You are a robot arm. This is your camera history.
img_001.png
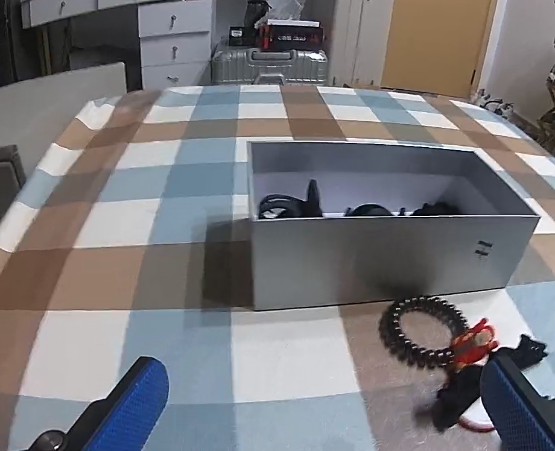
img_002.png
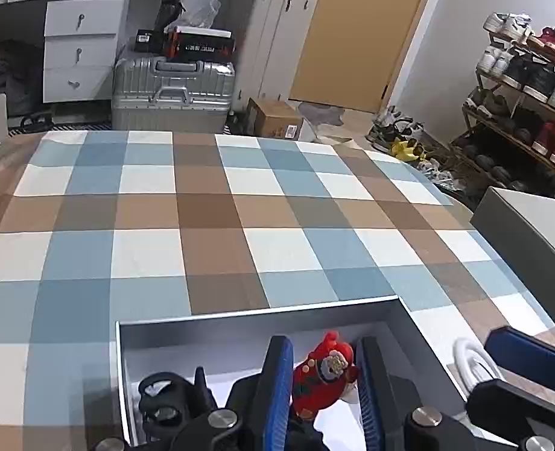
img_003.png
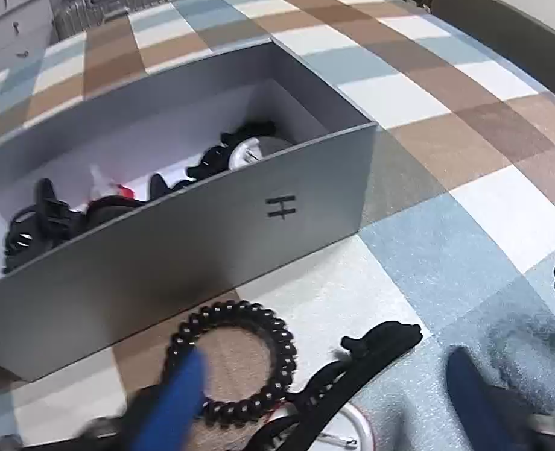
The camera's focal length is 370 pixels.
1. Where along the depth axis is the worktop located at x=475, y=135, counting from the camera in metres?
0.227 metres
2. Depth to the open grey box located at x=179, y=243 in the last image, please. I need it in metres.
0.127 metres
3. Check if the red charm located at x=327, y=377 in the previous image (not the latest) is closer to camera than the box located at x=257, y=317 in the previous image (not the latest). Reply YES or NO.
YES
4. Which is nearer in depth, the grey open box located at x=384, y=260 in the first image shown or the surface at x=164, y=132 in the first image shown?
the grey open box located at x=384, y=260 in the first image shown
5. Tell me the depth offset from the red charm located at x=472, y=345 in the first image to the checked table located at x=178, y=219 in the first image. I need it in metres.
0.117 metres
